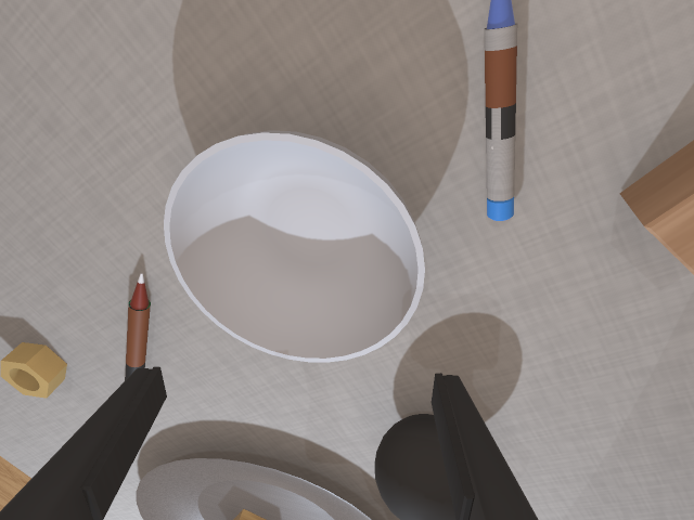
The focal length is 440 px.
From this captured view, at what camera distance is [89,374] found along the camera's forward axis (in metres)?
0.358

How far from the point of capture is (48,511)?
3.28 inches

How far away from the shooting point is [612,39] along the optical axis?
6.62 inches

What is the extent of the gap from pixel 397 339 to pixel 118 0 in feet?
0.734

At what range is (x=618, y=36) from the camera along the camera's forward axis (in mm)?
167

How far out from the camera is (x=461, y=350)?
0.874 ft

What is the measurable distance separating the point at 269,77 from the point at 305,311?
4.91 inches

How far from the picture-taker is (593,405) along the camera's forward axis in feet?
0.883

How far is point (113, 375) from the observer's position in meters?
0.352

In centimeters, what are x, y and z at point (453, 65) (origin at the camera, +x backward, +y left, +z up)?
(-18.4, -4.4, 8.1)

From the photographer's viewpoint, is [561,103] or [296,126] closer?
[561,103]

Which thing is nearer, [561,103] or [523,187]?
[561,103]

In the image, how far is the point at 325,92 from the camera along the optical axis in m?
0.200

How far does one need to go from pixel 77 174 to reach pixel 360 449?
10.57 inches

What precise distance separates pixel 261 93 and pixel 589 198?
0.158 meters

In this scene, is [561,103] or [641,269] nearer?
[561,103]

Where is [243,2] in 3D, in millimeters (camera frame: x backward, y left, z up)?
(-186, 44, 109)
